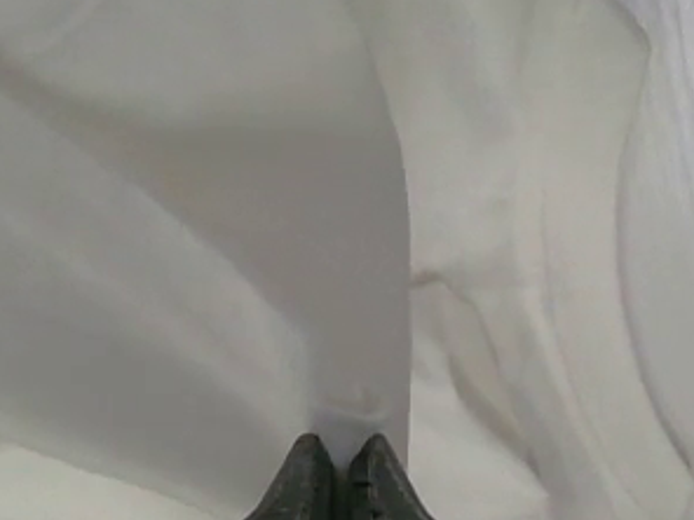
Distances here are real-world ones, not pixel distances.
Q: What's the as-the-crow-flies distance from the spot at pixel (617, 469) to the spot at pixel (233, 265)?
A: 13.9 centimetres
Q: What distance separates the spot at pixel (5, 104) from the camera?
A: 25.6 centimetres
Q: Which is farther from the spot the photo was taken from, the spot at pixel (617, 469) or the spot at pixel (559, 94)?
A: The spot at pixel (617, 469)
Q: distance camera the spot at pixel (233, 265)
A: 25.7 centimetres
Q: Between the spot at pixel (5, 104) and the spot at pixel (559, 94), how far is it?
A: 14.9 centimetres
